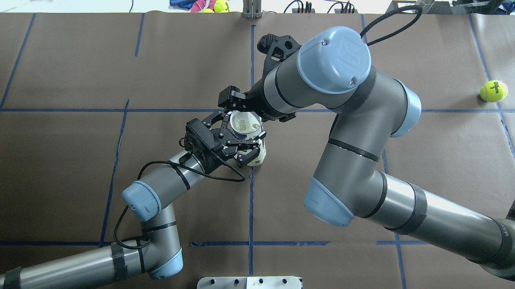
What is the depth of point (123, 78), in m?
0.93
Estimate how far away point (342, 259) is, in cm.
74.2
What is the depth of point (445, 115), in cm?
89.4
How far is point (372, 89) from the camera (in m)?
0.35
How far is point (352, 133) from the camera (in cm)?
37.6
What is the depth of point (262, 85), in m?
0.46
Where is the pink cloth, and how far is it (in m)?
(198, 6), 1.163 m
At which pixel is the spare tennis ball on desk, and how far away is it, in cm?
(220, 6), 111.4 cm
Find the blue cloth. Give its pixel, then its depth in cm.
(188, 4), 117.2 cm
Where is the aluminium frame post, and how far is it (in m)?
(252, 9), 0.992 m
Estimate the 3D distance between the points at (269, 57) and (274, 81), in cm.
7.1
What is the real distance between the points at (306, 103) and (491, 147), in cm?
79.4
